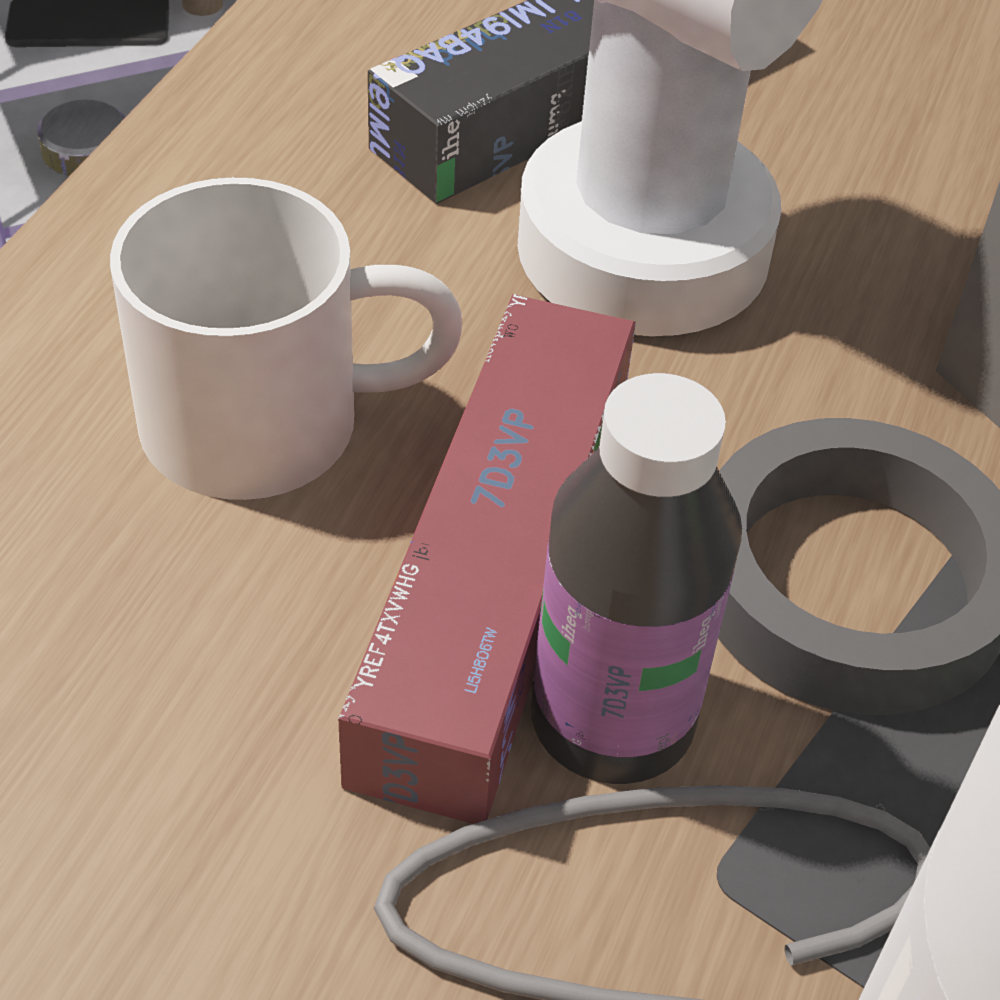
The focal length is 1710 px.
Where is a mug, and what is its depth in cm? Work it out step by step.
Position in the image: (262, 377)
Endpoints: (146, 203), (351, 433)
Size in pixels = √((351 - 146)² + (433 - 203)²) = 308 px
Actual size ≈ 10.2 cm
Distance = focal length · actual size / size in pixels = 1710 · 10.2 / 308 = 56.6 cm
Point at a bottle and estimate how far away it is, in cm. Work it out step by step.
Position in the image: (636, 585)
Endpoints: (546, 563), (728, 593)
Size in pixels = √((728 - 546)² + (593 - 563)²) = 184 px
Actual size ≈ 4.9 cm
Distance = focal length · actual size / size in pixels = 1710 · 4.9 / 184 = 45.5 cm
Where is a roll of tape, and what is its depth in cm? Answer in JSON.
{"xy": [844, 654], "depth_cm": 50.9}
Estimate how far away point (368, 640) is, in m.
0.535
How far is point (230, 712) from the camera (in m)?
0.515
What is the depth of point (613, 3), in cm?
55.7
